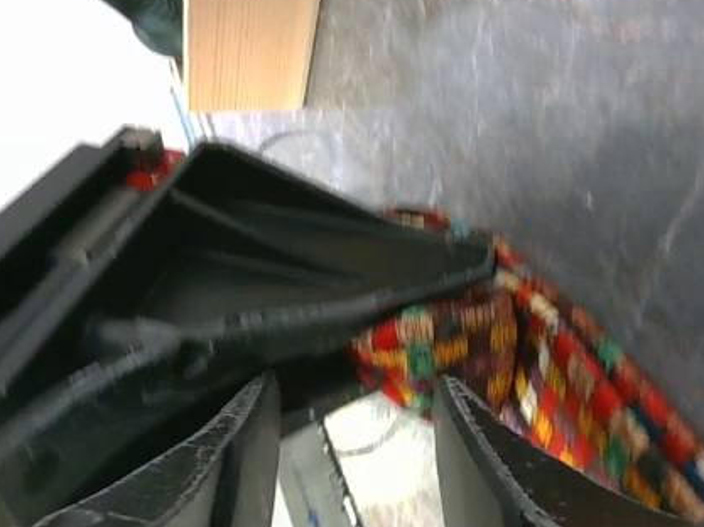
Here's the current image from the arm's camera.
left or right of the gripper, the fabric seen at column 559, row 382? It's right for the fabric seen at column 559, row 382.
